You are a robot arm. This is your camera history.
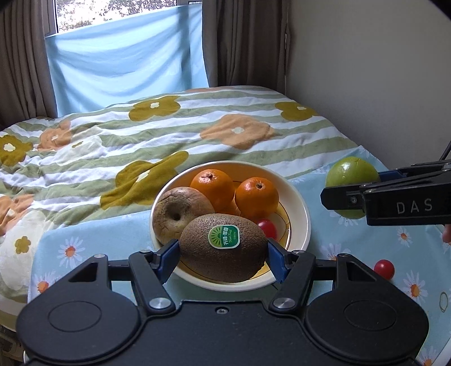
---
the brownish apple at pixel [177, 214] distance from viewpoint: 21.7 cm
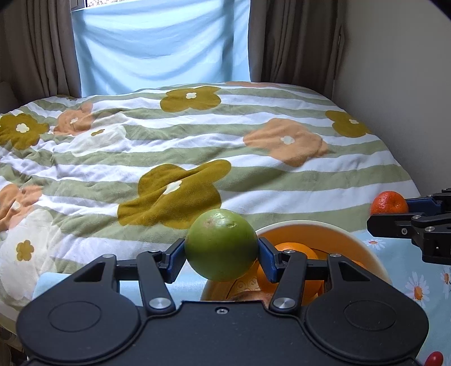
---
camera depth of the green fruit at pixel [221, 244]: 12.3 cm
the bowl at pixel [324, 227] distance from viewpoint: 20.4 cm
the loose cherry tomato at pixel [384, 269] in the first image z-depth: 20.2 cm
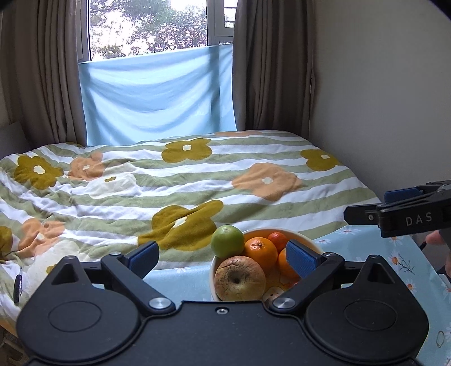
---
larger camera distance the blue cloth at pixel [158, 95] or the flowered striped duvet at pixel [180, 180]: the blue cloth
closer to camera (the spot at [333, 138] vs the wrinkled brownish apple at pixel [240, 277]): the wrinkled brownish apple at pixel [240, 277]
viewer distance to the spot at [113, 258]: 9.2 cm
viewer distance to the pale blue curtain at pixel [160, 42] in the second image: 99.3 cm
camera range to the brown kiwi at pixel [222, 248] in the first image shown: 12.5 cm
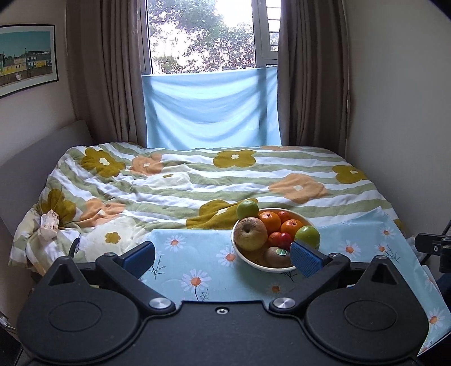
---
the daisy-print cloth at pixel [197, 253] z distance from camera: 47.1 cm
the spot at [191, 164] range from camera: 126.1 cm
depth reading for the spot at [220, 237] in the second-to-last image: 30.8 cm
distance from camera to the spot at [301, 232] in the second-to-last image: 64.4 cm
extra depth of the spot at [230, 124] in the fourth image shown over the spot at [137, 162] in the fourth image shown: 30.6 cm
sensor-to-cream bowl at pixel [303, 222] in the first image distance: 25.1 cm
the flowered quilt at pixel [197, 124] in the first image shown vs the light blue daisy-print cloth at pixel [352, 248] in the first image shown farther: the flowered quilt
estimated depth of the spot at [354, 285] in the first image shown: 6.5 cm
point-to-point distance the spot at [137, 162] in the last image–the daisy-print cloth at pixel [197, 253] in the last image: 110.1 cm
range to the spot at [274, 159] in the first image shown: 68.0 cm
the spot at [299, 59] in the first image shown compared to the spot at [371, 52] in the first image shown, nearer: the spot at [371, 52] in the first image shown
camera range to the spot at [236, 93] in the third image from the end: 87.3 cm
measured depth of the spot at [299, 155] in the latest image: 129.5 cm
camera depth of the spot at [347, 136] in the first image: 93.9 cm
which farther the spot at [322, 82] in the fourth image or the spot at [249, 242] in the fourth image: the spot at [322, 82] in the fourth image
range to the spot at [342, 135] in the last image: 141.0 cm
